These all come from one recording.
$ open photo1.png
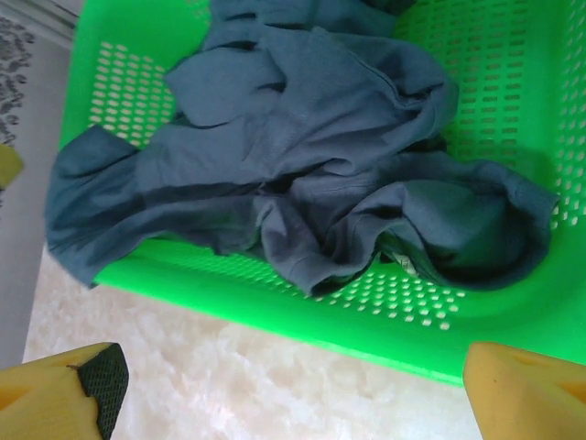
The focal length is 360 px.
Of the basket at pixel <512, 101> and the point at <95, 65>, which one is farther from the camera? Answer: point at <95, 65>
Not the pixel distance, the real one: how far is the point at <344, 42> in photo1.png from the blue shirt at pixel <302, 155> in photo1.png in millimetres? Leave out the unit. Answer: 68
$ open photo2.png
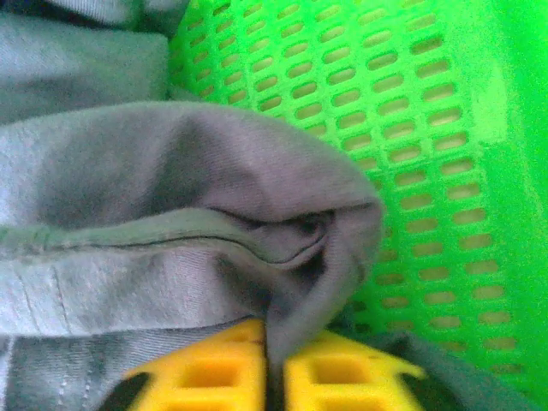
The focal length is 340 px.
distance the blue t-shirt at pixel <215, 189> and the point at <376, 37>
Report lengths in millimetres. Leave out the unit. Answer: 64
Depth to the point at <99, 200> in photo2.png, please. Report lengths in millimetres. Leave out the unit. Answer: 87
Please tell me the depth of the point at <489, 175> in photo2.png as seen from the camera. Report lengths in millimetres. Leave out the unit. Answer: 87
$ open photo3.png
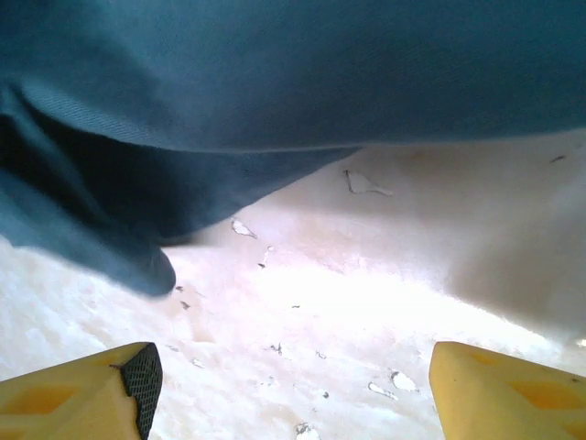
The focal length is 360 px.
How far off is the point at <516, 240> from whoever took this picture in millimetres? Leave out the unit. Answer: 97
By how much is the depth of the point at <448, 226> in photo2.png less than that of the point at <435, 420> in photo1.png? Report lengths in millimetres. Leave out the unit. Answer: 125
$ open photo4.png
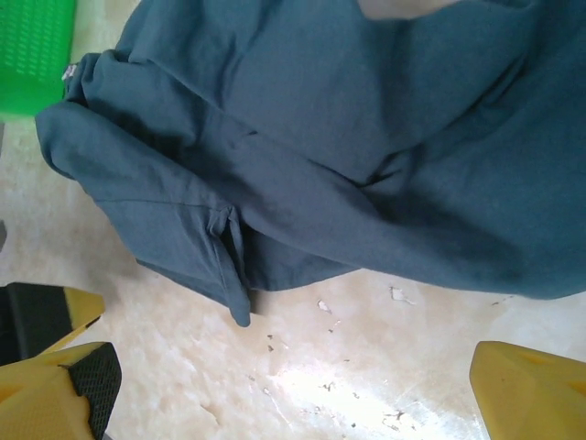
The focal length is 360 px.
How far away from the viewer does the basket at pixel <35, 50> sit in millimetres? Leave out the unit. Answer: 424
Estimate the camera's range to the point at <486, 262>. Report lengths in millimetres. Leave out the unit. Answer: 171
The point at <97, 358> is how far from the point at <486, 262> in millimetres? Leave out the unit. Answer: 164
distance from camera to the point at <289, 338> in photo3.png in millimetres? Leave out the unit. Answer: 145
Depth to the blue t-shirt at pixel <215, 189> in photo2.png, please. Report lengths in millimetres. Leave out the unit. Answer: 87
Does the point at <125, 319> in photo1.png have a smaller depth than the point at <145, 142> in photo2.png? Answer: Nope
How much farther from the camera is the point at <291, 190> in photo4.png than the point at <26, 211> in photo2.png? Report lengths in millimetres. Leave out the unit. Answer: 149
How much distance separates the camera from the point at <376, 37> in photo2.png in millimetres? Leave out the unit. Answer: 97
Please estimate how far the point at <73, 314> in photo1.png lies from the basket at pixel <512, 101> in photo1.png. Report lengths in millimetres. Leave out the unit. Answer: 498
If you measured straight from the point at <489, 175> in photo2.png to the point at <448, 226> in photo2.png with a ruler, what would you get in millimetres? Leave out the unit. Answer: 17
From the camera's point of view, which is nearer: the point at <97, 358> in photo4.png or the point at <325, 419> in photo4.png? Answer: point at <97, 358> in photo4.png
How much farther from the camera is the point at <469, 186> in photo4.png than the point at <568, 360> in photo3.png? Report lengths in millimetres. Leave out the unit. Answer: 96
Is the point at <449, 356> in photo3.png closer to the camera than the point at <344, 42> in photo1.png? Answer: Yep
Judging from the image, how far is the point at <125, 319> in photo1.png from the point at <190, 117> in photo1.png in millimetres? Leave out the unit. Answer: 234
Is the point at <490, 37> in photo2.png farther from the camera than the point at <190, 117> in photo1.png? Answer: Nope
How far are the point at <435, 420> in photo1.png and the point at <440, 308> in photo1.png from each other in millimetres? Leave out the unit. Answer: 100
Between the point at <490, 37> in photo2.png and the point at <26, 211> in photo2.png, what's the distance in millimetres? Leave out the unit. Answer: 126
